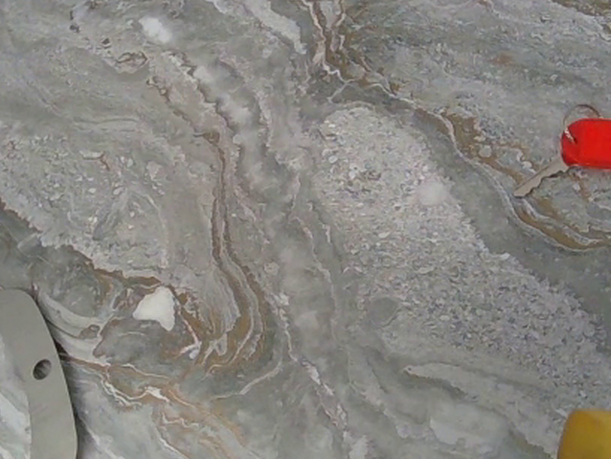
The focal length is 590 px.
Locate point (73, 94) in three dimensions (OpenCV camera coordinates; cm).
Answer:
(-13.7, -7.9, 33.4)

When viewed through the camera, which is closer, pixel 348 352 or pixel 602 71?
pixel 348 352

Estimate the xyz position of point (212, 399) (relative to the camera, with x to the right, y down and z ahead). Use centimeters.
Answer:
(-3.6, 6.7, 22.7)

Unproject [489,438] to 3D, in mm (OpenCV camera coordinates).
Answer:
(61, 69, 198)

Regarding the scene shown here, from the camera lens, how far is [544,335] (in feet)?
0.684

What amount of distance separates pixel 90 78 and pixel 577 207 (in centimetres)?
26.8

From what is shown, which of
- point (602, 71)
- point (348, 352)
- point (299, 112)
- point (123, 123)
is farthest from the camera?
point (123, 123)

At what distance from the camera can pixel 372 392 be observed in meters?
0.214

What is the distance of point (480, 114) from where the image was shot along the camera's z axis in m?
0.257

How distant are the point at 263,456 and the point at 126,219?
133 mm

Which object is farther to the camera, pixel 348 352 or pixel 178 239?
pixel 178 239

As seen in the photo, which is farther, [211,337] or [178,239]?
[178,239]

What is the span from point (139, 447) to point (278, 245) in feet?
0.324

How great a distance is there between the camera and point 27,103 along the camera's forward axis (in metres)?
0.342

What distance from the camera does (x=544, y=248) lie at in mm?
223

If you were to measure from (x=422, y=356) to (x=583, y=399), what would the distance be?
0.053 meters

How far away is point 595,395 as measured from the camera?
19.6 cm

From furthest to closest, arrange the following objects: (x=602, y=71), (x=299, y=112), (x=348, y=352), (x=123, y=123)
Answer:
(x=123, y=123) → (x=299, y=112) → (x=602, y=71) → (x=348, y=352)

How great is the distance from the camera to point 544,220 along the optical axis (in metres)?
0.228

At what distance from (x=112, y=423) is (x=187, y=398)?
3.4 centimetres

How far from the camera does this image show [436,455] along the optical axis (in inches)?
7.84

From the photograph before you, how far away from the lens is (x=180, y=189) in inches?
11.04

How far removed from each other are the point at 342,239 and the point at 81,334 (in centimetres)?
12.4
